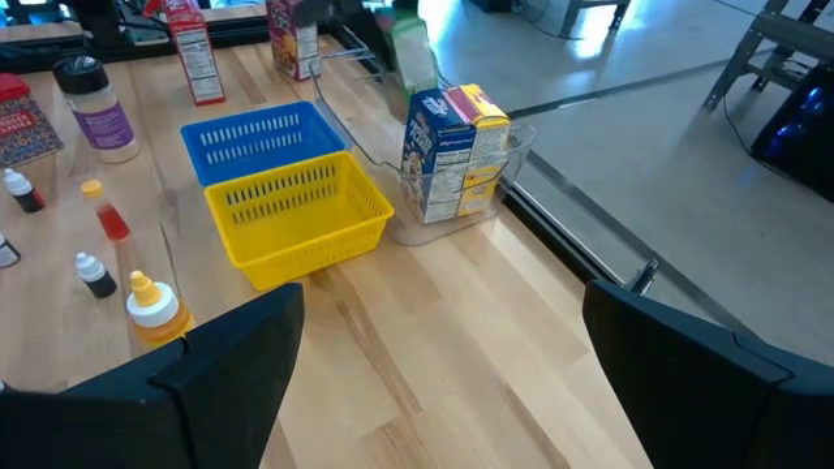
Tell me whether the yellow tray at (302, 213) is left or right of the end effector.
left
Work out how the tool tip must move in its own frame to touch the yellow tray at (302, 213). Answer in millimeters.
left: 133 millimeters, then down: 87 millimeters, then forward: 349 millimeters
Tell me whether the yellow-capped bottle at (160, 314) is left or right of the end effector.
left
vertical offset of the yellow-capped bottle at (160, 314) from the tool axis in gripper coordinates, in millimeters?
down: 88 millimeters
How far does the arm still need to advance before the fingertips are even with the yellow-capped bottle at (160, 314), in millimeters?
approximately 140 millimeters
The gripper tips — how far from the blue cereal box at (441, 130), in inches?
approximately 11.8 inches
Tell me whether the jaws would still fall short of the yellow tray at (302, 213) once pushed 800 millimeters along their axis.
no
